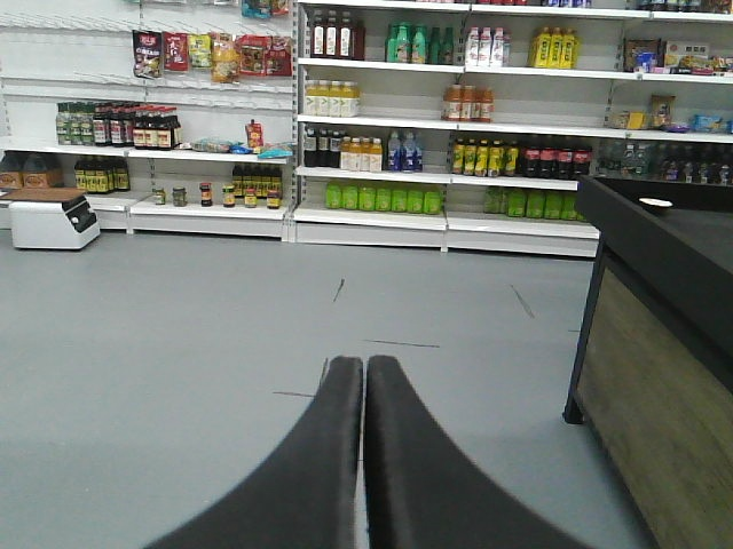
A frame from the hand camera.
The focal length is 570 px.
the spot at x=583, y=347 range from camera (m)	1.648
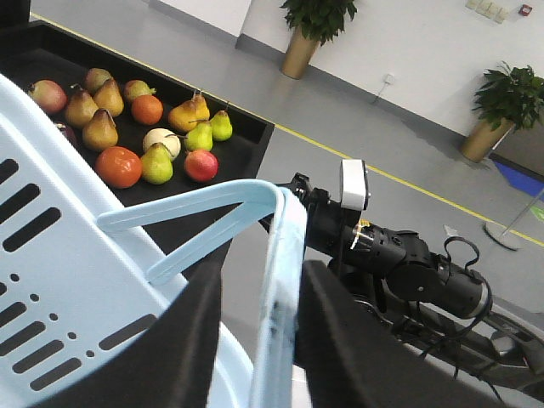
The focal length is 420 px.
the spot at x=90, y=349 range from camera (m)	0.270
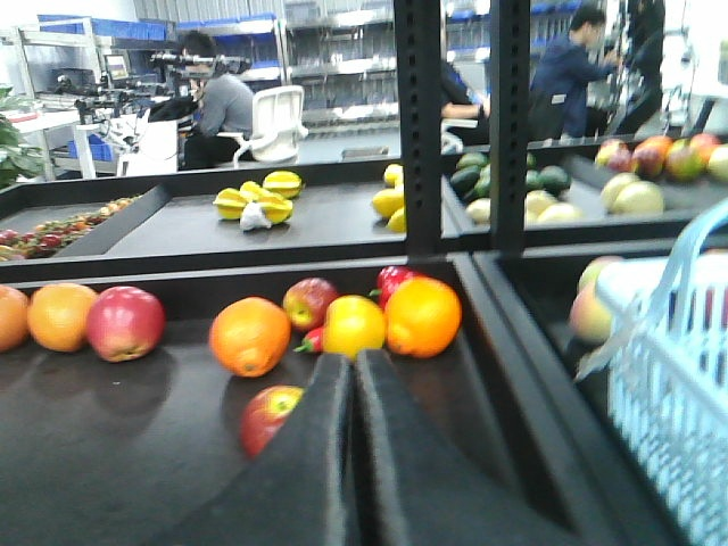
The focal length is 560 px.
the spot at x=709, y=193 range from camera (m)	1.253
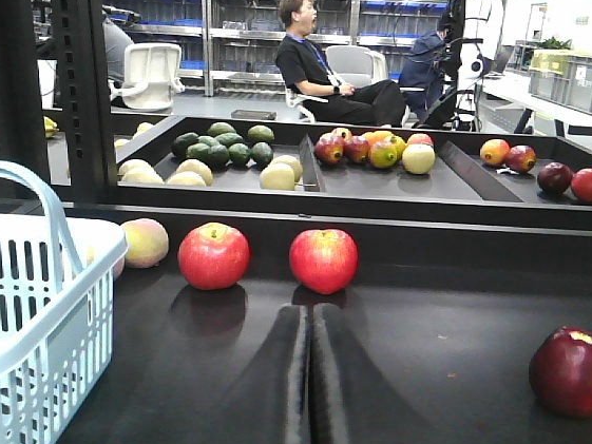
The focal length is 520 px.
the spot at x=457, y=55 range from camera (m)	2.252
